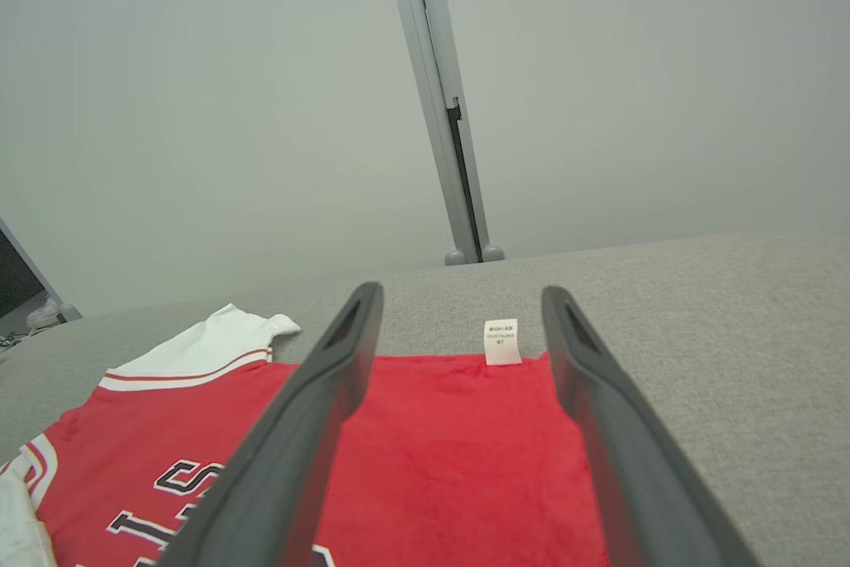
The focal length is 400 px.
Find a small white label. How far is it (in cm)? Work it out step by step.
Pixel: (500, 329)
Opposite edges: (499, 319), (503, 365)
Apparent span = sqrt((503 - 499)^2 + (365 - 319)^2) = 46 px
True span: about 3.1 cm
Depth = focal length * true span / apparent span = 400 * 3.1 / 46 = 27.0 cm
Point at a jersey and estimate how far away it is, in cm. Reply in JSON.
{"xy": [459, 494], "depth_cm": 20.7}
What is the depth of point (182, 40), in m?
0.61
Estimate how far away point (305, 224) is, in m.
0.75
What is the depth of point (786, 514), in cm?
17.3
